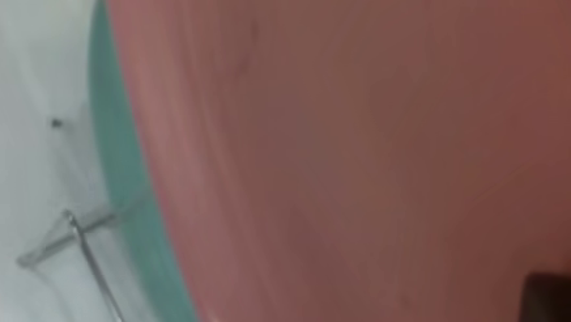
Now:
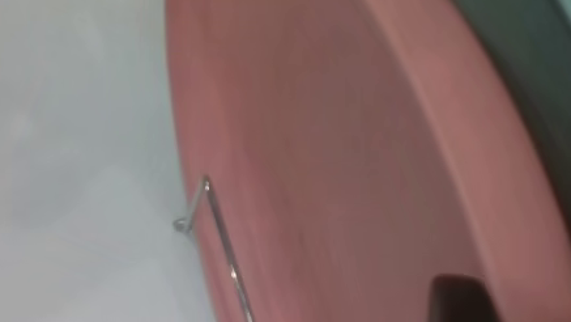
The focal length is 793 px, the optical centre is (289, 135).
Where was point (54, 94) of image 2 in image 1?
out of view
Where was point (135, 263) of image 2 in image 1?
out of view
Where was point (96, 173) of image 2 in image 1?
out of view
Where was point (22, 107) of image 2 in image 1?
out of view
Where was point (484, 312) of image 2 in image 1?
on the gripper
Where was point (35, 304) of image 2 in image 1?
out of view
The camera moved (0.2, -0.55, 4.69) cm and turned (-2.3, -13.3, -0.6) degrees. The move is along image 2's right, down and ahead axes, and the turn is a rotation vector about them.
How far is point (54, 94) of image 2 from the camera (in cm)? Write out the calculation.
In image 1: out of view, so can't triangulate
Depth ≈ 33.3 cm
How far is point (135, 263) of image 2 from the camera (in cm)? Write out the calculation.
In image 1: out of view, so can't triangulate
Depth ≈ 31.3 cm
